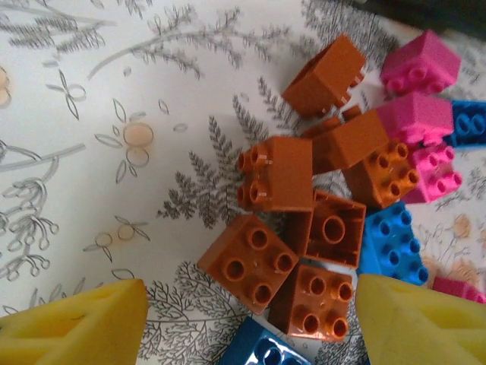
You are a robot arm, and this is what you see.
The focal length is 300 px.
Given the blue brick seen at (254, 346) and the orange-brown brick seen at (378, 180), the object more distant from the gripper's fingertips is the orange-brown brick.
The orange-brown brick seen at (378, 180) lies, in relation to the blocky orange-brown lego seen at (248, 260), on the right side of it in the image.
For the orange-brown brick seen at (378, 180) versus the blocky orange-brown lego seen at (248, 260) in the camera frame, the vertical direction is up.
